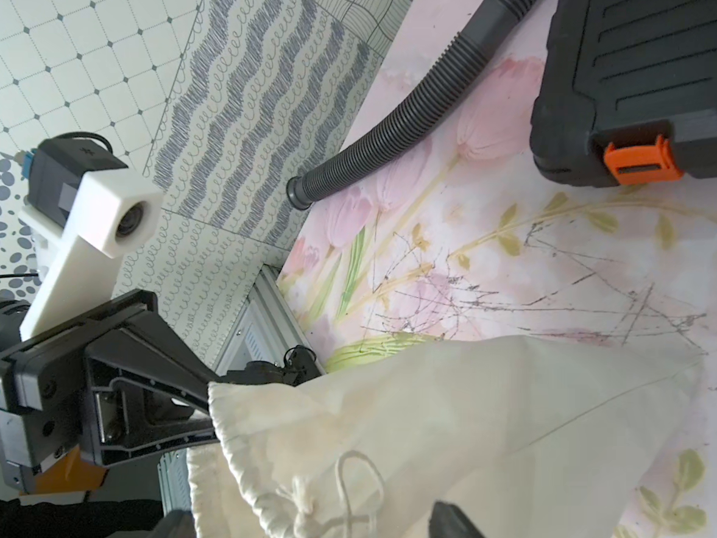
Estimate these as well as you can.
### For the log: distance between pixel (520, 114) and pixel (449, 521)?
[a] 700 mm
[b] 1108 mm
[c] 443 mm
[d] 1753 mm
c

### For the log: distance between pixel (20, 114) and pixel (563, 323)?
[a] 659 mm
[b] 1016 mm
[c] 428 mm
a

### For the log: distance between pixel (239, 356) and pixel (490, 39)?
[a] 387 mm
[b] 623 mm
b

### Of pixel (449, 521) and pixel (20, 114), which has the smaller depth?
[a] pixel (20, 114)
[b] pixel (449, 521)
b

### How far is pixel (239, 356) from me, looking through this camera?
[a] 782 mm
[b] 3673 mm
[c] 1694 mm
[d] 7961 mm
a

